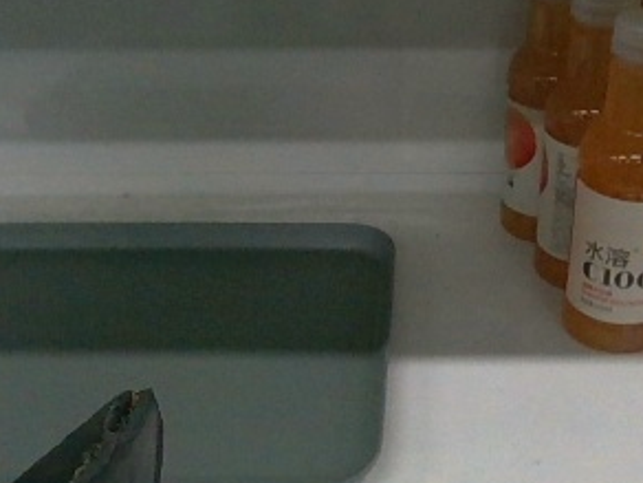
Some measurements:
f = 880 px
How far is the shelf near [549, 444] from the spot at pixel [545, 380] (millimeters)? No need to be exact. -> 51 millimeters
For the log: distance between the spot at pixel [556, 34] and the spot at pixel [461, 298] (millimeters)? No need to be exact. -> 180 millimeters
Distance from the spot at pixel [538, 382] to the spot at pixel [617, 34] (millimeters)? No need to be exact. -> 197 millimeters
